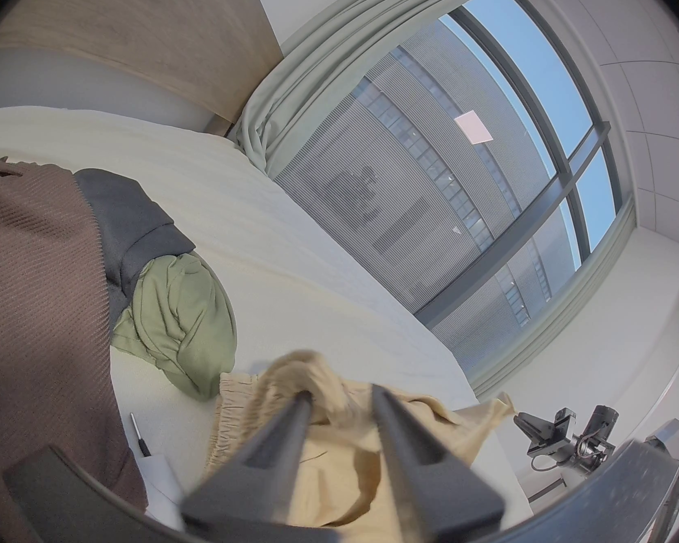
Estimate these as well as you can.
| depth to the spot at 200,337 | 14.1 centimetres |
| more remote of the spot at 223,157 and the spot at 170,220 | the spot at 223,157 |
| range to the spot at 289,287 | 36.4 centimetres |
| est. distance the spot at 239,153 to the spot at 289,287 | 74.3 centimetres |
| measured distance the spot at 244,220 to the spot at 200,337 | 32.3 centimetres |
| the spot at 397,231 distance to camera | 121.5 centimetres |
